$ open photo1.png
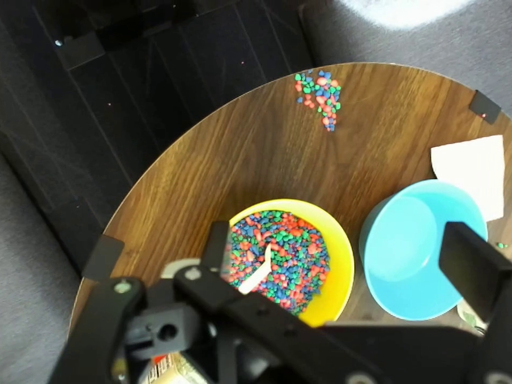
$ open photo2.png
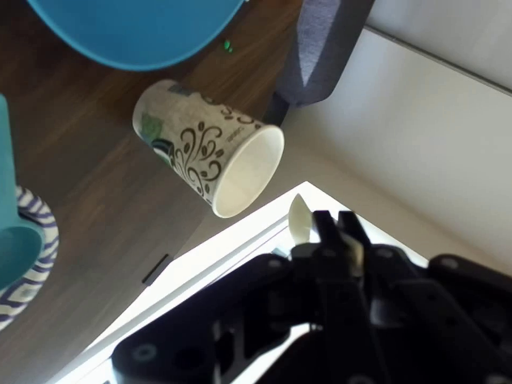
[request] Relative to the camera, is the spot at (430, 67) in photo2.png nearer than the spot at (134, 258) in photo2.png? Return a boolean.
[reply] False
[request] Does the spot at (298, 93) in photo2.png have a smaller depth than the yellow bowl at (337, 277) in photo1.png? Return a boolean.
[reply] False
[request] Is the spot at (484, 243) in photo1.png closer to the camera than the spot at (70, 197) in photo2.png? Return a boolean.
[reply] True
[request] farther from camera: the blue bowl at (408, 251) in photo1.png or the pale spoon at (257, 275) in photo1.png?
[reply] The blue bowl
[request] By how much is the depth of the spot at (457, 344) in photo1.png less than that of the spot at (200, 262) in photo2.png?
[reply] 1.074 meters
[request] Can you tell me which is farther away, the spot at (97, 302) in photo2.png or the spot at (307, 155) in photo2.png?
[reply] The spot at (307, 155) in photo2.png
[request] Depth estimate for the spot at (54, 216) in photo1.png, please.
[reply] 1.356 meters
